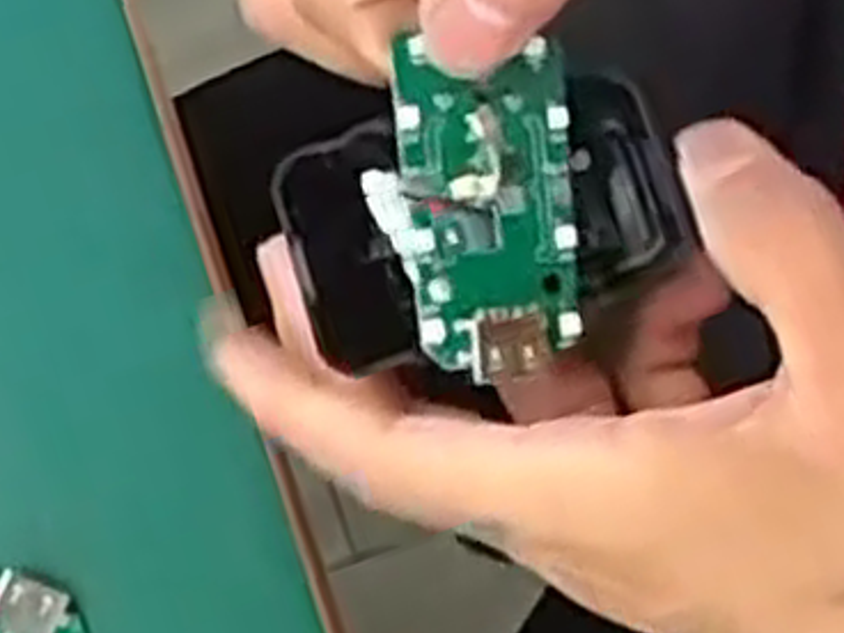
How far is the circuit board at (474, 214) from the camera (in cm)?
28.3
